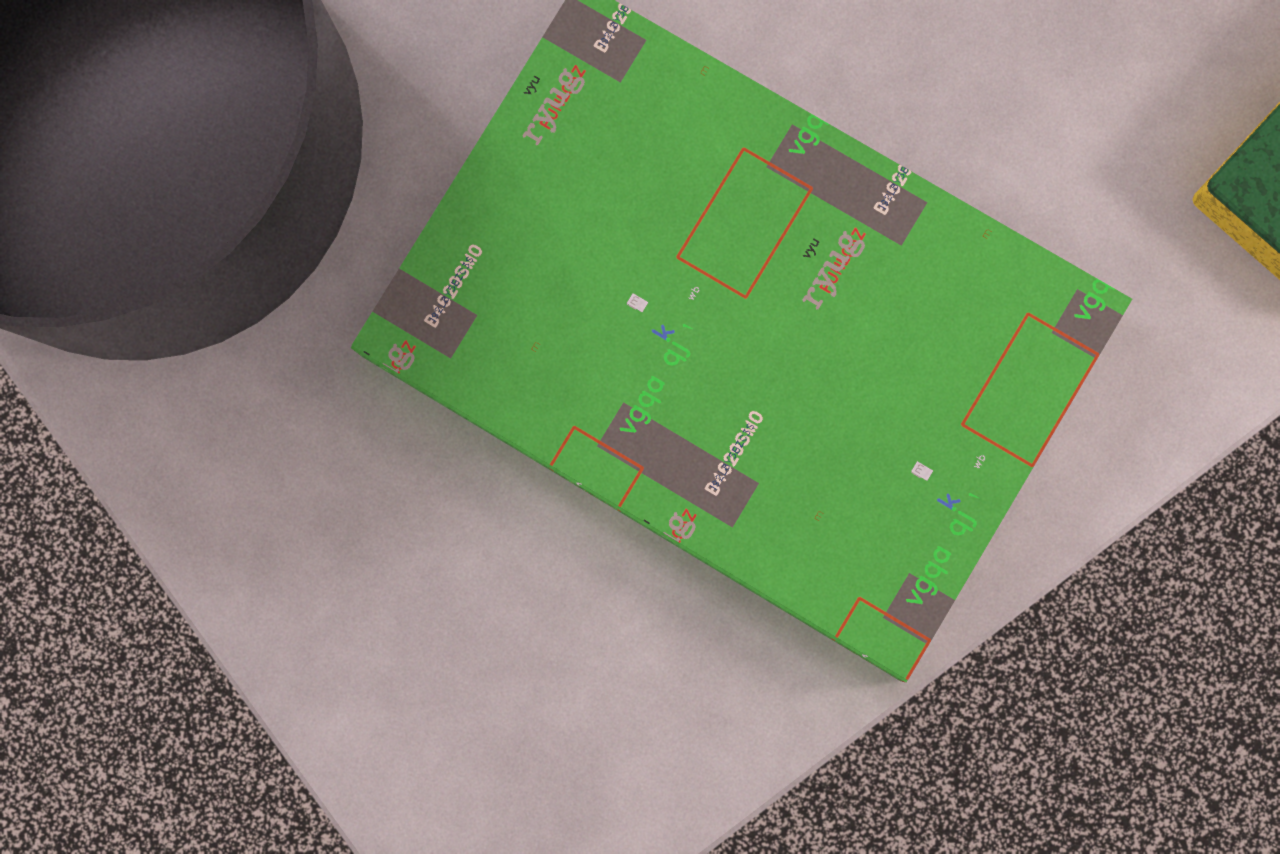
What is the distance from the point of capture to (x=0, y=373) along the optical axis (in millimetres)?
1483

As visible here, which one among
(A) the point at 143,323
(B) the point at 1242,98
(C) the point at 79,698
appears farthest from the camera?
(C) the point at 79,698

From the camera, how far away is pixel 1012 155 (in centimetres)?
72.0

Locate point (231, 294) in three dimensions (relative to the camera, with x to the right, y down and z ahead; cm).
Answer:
(-13.6, -4.4, 67.1)

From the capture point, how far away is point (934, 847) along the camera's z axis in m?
1.42

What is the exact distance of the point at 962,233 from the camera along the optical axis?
0.69 meters

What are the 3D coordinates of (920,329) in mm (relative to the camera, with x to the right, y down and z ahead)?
(96, -33, 691)

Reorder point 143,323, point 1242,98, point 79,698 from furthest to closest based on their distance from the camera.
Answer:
point 79,698, point 1242,98, point 143,323

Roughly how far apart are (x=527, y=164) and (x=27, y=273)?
186 millimetres

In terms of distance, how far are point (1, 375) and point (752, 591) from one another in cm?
93.9

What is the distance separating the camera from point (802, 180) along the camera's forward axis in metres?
0.70

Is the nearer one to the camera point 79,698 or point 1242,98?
point 1242,98

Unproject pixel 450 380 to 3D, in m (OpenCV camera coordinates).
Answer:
(-0.065, -0.016, 0.695)

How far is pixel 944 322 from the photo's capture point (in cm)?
69.1

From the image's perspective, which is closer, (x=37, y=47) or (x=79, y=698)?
(x=37, y=47)

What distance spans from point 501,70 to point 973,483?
0.23m

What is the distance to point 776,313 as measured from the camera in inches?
27.29

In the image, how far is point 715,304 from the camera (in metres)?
0.69

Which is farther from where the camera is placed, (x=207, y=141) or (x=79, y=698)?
(x=79, y=698)

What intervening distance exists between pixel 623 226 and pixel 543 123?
0.152 ft

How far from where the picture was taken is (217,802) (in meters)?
1.44

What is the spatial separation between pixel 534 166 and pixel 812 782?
81.9 centimetres

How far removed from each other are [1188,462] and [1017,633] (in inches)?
29.28
